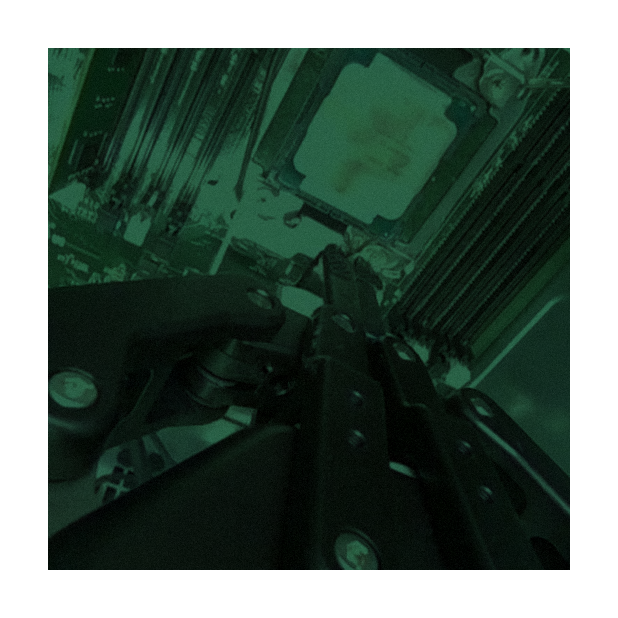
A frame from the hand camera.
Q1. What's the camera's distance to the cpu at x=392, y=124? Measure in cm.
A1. 17.8

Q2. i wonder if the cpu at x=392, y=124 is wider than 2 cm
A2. yep

